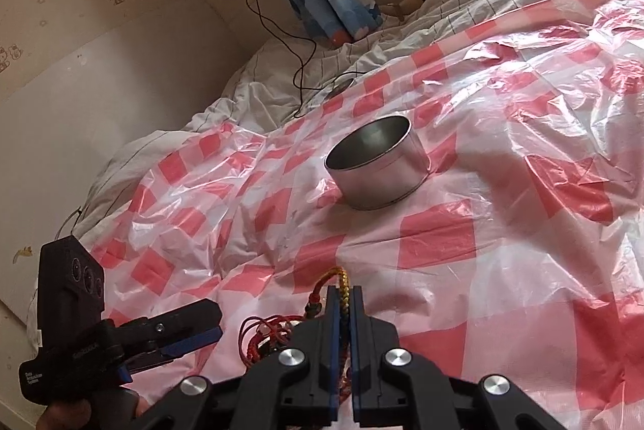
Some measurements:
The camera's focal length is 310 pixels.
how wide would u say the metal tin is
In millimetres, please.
90 mm
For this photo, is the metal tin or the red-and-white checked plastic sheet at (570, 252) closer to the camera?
the red-and-white checked plastic sheet
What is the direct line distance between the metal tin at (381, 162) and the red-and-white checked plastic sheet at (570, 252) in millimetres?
175 mm
